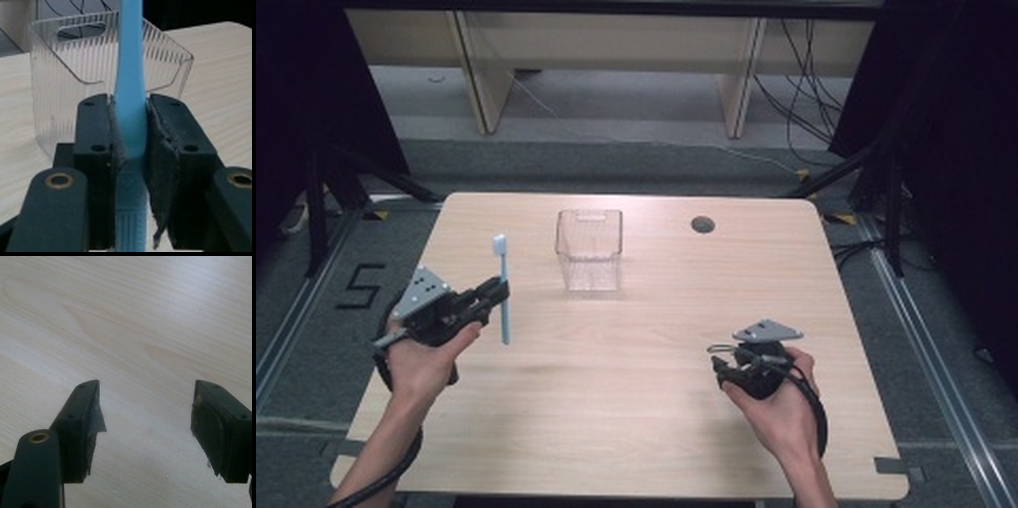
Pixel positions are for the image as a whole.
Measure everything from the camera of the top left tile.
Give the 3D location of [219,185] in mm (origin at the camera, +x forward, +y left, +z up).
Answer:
(73, -18, -12)

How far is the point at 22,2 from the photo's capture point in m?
1.643

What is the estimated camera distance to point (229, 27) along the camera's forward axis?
27.35 inches

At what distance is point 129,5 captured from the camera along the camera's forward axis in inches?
3.96

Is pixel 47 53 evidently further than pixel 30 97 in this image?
No

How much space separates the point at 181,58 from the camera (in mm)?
300

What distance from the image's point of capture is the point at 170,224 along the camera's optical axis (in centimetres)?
8.3

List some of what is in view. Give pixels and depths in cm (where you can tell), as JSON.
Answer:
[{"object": "blue handle", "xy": [130, 106], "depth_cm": 10.3}, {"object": "container", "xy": [81, 78]}]

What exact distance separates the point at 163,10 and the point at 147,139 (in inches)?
59.86

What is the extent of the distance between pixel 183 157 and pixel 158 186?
1.5cm

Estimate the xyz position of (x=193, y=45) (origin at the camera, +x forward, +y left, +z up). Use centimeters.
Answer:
(59.5, -11.1, 13.5)

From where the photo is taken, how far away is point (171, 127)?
8.9 cm

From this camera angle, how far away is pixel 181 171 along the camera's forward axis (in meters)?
0.079

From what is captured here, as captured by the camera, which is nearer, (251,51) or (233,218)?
(233,218)

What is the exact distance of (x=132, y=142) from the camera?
0.333 ft

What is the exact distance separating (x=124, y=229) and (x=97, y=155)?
33 millimetres

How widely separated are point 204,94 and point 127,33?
37.6cm

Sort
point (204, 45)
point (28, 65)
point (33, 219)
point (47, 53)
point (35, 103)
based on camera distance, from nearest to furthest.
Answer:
point (33, 219)
point (47, 53)
point (35, 103)
point (28, 65)
point (204, 45)
